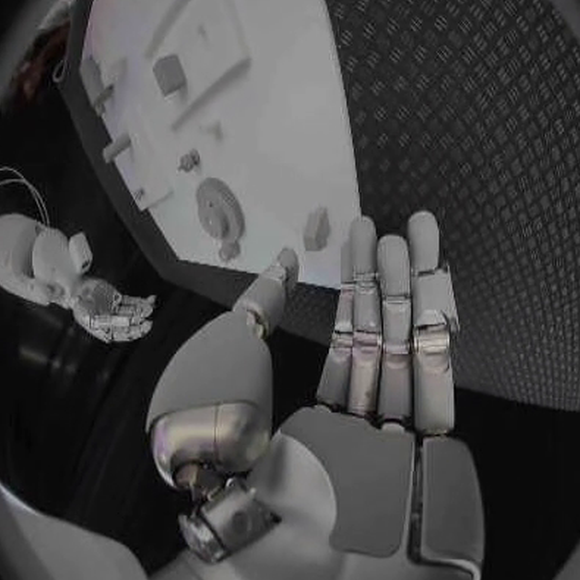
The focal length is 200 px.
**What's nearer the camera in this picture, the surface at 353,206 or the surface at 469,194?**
the surface at 469,194

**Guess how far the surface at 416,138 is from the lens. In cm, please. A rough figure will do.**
8 centimetres

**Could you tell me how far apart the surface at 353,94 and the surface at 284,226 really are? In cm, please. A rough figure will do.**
11 centimetres

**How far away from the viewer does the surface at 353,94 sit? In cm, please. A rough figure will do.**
9 centimetres

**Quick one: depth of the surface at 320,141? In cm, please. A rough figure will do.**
11 centimetres

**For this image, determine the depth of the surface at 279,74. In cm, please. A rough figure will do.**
10 centimetres

